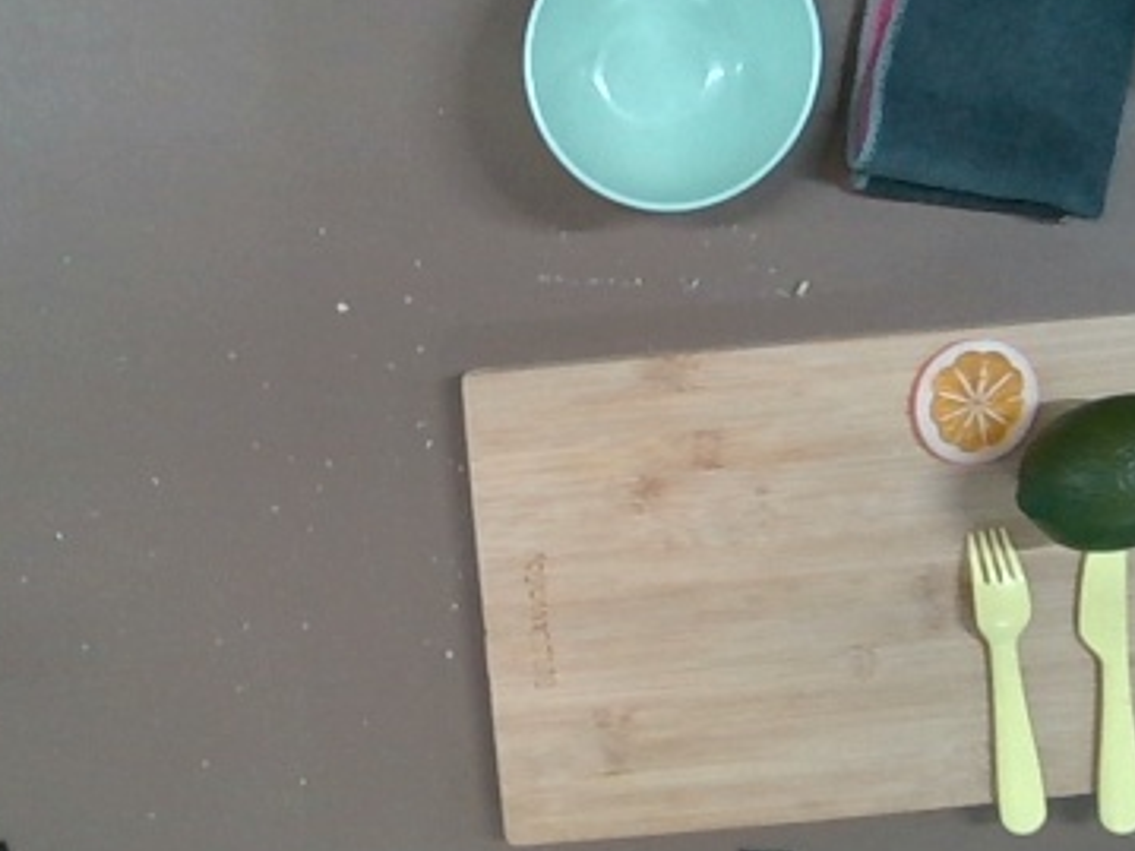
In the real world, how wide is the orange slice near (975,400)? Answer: The physical width of the orange slice near (975,400) comes out to 5.8 centimetres.
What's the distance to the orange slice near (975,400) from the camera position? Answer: The orange slice near (975,400) appears at a camera distance of 55.4 centimetres.
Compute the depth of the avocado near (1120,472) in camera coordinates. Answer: From the lens, the avocado near (1120,472) is about 50.6 centimetres away.
